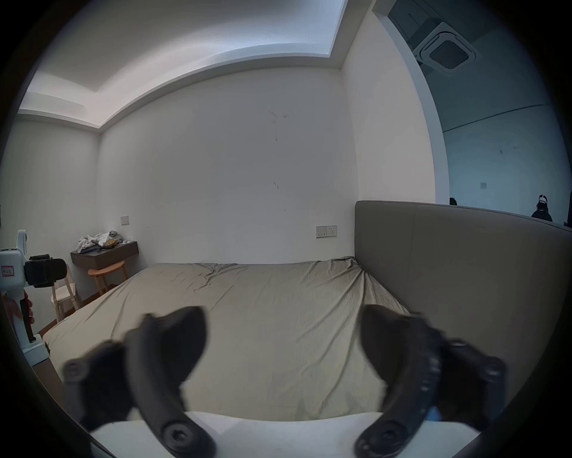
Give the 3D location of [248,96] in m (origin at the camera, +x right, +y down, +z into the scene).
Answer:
(-0.337, -1.182, 1.184)

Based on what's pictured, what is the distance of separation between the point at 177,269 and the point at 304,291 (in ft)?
3.737

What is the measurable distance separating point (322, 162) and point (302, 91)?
2.283 ft

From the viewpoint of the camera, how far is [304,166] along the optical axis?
4.229ft

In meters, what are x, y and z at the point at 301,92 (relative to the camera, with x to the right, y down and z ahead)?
(0.131, -1.204, 1.171)

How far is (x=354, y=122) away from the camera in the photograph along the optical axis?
3.841ft

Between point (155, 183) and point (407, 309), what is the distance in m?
2.168

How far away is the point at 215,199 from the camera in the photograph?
134.0 centimetres

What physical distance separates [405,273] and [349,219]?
0.756 metres

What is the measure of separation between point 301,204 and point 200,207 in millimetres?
880

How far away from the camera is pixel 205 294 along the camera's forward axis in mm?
925

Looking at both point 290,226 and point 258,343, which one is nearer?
point 258,343

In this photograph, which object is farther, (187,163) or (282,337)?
(187,163)

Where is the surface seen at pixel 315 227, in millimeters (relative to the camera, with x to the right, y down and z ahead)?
(236, -12, 1368)

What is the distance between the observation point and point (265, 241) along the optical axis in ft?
4.569

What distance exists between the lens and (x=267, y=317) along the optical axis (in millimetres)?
722

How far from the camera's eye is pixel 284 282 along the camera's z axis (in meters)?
1.077

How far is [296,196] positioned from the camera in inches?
52.38

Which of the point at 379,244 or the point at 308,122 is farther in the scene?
the point at 308,122

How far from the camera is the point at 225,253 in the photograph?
1.414 metres

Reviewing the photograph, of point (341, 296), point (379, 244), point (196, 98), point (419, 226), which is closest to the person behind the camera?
point (419, 226)

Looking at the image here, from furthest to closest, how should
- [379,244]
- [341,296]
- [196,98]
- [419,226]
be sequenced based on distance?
[196,98]
[379,244]
[341,296]
[419,226]

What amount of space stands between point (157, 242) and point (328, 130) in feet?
6.346
